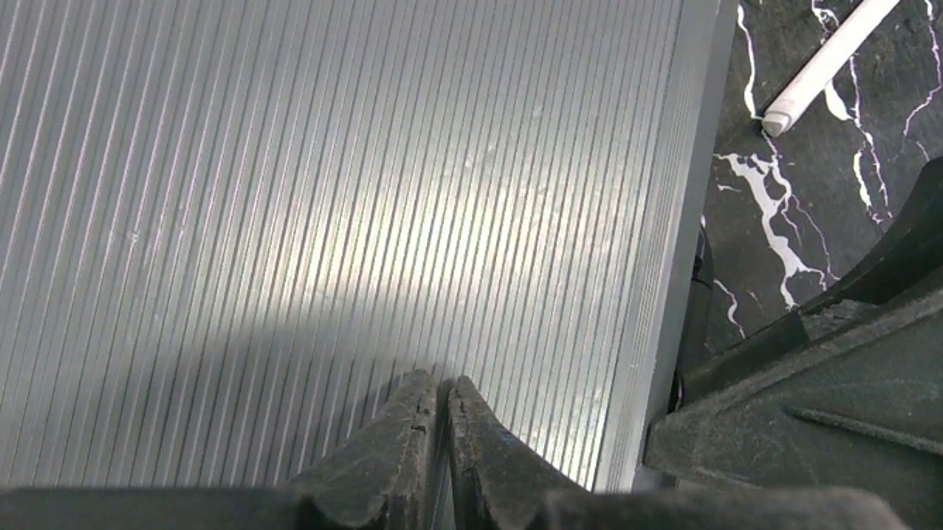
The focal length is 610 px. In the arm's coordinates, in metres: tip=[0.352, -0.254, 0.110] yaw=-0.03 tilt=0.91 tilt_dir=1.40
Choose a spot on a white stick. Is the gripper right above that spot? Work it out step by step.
White stick: at (835, 54)
Where the gripper would land: (438, 387)
Offset right in the picture ≈ 0.200 m
Offset up in the picture ≈ 0.140 m
Picture right, in the arm's axes = (cos(yaw), sin(yaw)) = (cos(-0.03), sin(-0.03)) = (1.000, -0.030)
Picture up, in the arm's axes = (-sin(yaw), cos(yaw)) = (0.030, 1.000)
Move = offset right · picture right + offset up · picture up = 0.200 · (1.000, -0.030) + 0.140 · (0.030, 1.000) = (0.204, 0.134) m
New position = tip + move = (0.352, -0.254) + (0.204, 0.134) = (0.556, -0.120) m
Distance to move = √(0.204² + 0.134²) = 0.244 m
Lined up (within 0.02 m)? 0.244 ≥ 0.02, so no
